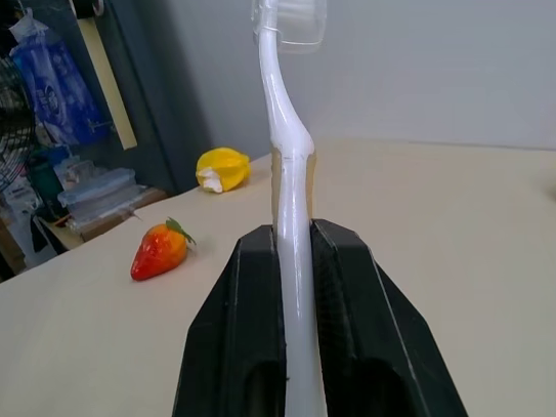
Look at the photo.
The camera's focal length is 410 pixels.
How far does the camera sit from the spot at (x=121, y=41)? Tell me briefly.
The spot at (x=121, y=41) lies at roughly 888 millimeters from the camera.

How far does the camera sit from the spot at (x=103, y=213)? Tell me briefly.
The spot at (x=103, y=213) lies at roughly 1102 millimeters from the camera.

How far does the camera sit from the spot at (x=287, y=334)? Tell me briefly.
The spot at (x=287, y=334) lies at roughly 79 millimeters from the camera.

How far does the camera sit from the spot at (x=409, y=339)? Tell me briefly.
The spot at (x=409, y=339) lies at roughly 61 millimeters from the camera.

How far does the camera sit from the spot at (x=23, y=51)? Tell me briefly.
The spot at (x=23, y=51) lies at roughly 1138 millimeters from the camera.

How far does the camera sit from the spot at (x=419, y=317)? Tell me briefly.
The spot at (x=419, y=317) lies at roughly 65 millimeters from the camera.

